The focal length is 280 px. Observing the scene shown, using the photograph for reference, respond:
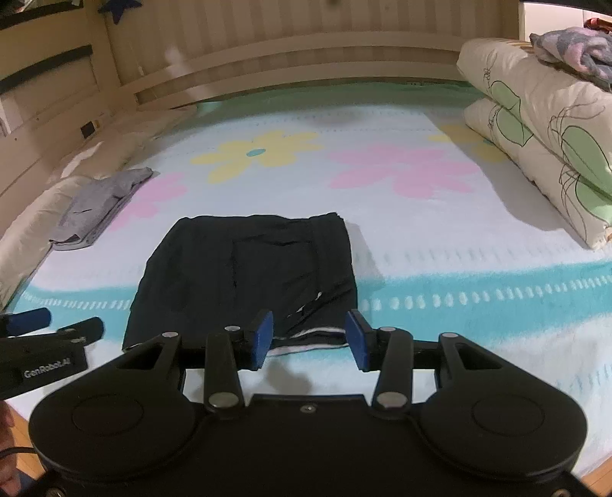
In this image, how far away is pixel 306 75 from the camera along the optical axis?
1.064 meters

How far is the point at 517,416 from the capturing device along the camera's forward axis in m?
0.042

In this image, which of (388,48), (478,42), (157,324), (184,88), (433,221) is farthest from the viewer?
(184,88)

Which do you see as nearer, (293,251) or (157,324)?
(157,324)

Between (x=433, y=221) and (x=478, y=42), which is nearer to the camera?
(x=433, y=221)

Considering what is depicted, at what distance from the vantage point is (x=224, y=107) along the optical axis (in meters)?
1.108

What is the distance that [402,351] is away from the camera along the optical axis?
0.080 m

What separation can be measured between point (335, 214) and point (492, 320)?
0.836ft

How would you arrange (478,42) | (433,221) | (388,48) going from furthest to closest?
1. (388,48)
2. (478,42)
3. (433,221)

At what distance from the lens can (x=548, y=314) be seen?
26.0 cm

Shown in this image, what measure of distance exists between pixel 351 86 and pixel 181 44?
0.834 m

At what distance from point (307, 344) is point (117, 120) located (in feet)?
4.556

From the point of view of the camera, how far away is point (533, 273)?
0.308 meters

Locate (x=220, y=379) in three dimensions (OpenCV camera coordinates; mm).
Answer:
(-22, 32, 64)

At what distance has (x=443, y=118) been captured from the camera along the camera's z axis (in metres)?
0.753

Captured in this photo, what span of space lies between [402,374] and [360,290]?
0.281 metres

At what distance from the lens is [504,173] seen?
1.616ft

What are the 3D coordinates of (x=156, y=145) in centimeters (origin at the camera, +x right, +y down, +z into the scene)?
(-58.2, -40.5, 91.2)

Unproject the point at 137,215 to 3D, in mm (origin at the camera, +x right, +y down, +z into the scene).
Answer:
(-396, -86, 566)

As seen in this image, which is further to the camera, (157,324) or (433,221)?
(433,221)

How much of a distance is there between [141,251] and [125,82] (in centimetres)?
125.9

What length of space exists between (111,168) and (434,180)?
0.976m

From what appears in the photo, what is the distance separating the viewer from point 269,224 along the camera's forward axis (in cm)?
40.4
